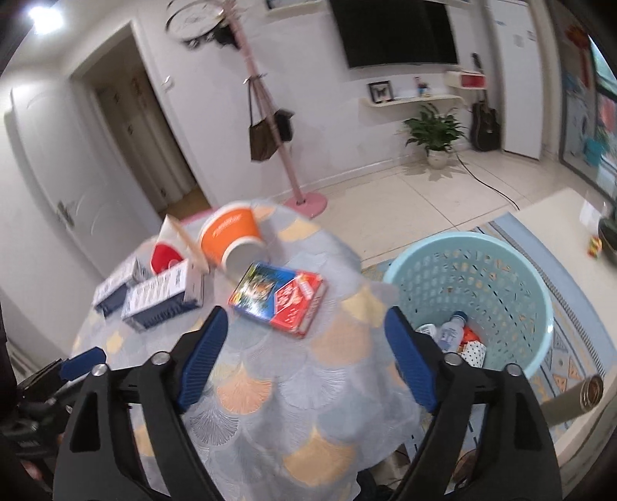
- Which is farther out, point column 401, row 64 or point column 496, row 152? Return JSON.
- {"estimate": "point column 496, row 152"}
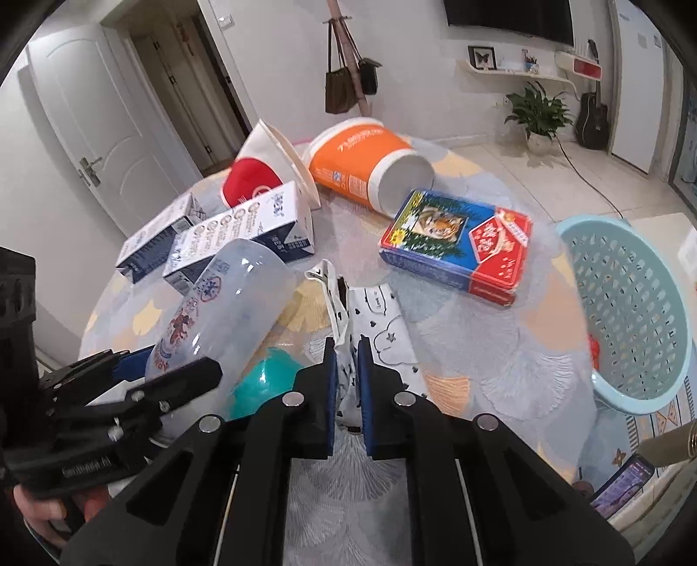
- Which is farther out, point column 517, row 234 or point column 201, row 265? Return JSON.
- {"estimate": "point column 201, row 265"}
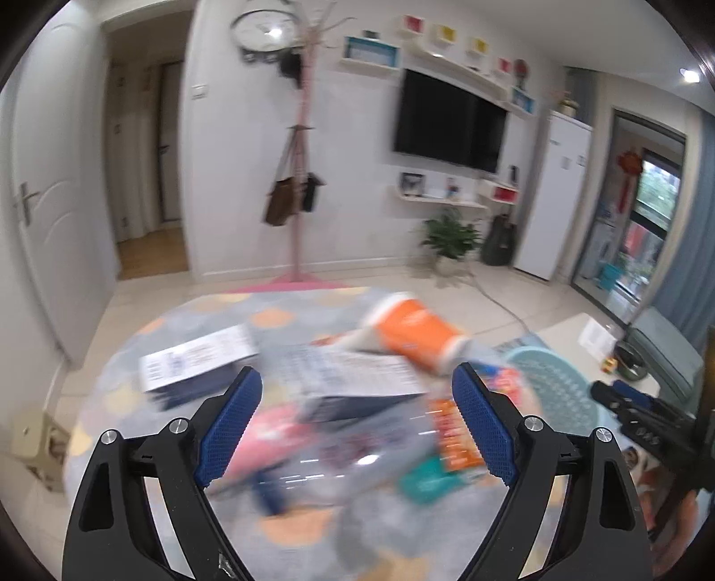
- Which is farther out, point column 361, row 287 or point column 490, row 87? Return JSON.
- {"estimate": "point column 490, row 87"}
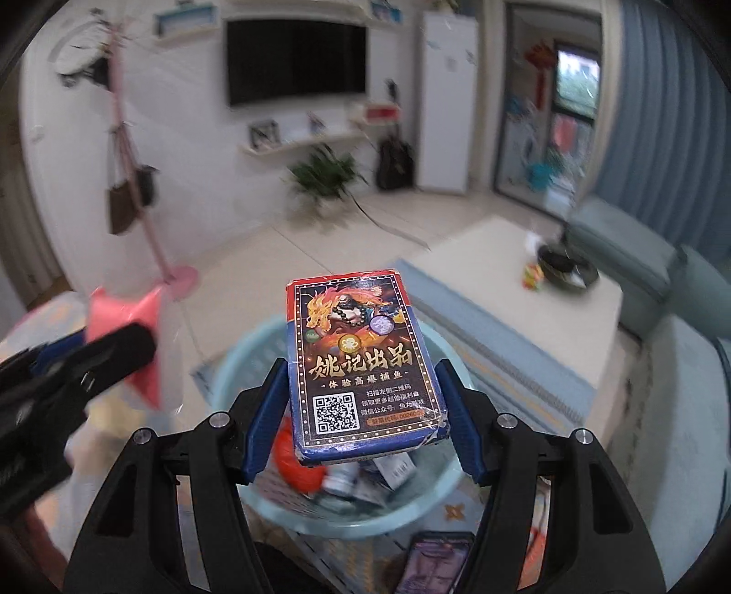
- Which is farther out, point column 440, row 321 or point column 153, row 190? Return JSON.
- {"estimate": "point column 153, row 190"}
